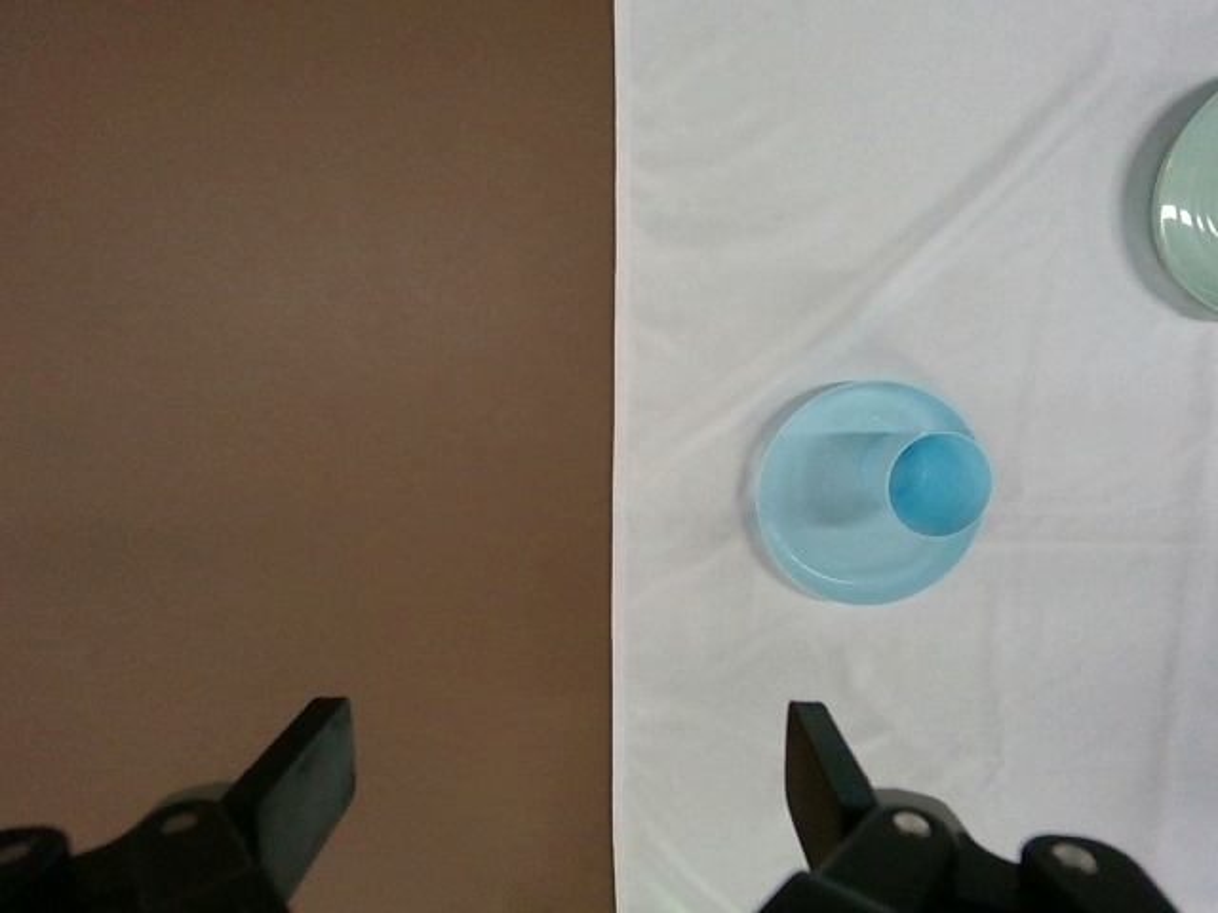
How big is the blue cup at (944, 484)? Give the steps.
Actual size ≈ 9.4 cm
Endpoints: (863, 484), (990, 484)
Size in pixels = 990 - 863 = 127 px
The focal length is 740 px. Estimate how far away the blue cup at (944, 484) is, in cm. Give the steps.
Depth = focal length · actual size / size in pixels = 740 · 9.4 / 127 = 54.8 cm
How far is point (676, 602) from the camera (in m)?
0.620
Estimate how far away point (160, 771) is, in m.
0.648
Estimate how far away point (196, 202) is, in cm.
56.8
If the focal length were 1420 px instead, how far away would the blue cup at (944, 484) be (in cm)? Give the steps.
Depth = focal length · actual size / size in pixels = 1420 · 9.4 / 127 = 105.1 cm
